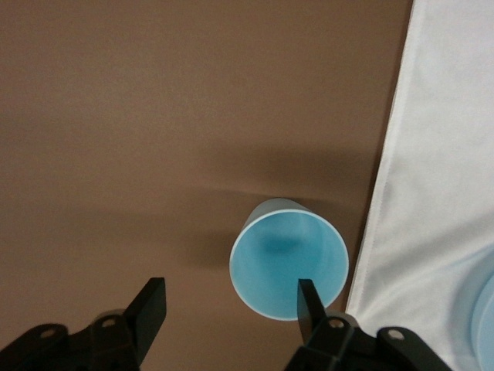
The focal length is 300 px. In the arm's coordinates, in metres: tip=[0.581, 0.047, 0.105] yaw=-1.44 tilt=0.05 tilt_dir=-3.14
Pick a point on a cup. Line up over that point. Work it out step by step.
Cup: at (285, 243)
Spot straight below the gripper: (234, 274)
Error right in the picture ~ 0.043 m
Error up in the picture ~ -0.005 m, after correcting for the viewing angle (in raw pixels, the point is above the landing spot)
Picture right, in the arm's axes = (cos(yaw), sin(yaw)) = (cos(-1.44), sin(-1.44)) = (0.130, -0.991)
Picture up, in the arm's axes = (-sin(yaw), cos(yaw)) = (0.991, 0.130)
Move = error right * picture right + error up * picture up = 0.043 * (0.130, -0.991) + (-0.005) * (0.991, 0.130) = (0.001, -0.043) m
Target = tip + move = (0.581, 0.047) + (0.001, -0.043) = (0.582, 0.004) m
Length of the move = sqrt(0.001**2 + (-0.043)**2) = 0.043 m
Already lined up (within 0.02 m)? 0.043 >= 0.02, so no
